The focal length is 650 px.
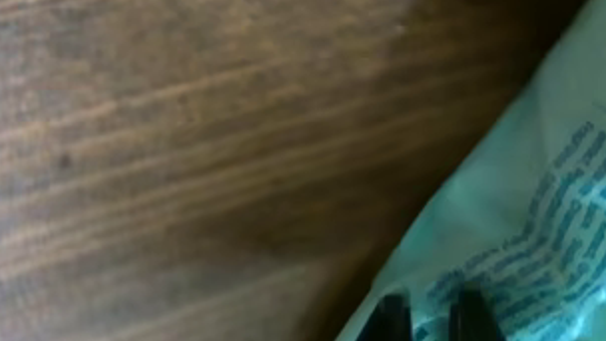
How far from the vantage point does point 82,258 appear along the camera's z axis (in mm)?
95

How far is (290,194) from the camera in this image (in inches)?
3.85

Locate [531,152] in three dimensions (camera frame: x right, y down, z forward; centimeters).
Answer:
(3.3, -0.2, 9.1)

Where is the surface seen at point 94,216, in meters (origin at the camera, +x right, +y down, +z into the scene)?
(-0.026, 0.006, 0.092)

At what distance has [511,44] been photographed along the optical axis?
95mm

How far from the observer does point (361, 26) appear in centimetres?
8.8

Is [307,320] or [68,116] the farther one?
[307,320]

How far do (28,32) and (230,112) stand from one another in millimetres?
25

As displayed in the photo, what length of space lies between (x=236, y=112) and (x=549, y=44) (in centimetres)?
4.9

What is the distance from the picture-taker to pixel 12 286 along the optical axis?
0.094 m

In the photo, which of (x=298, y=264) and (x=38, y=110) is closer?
(x=38, y=110)

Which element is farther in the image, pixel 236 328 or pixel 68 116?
pixel 236 328

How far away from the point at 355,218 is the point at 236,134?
24mm

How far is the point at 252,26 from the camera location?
0.085m

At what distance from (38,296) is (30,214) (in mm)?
12

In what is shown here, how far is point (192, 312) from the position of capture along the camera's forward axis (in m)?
0.103

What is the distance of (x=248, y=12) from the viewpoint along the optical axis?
0.084 metres

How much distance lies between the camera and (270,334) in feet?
0.358

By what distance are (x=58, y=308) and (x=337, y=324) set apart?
42mm

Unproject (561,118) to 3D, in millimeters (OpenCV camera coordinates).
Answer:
(36, -7, 86)
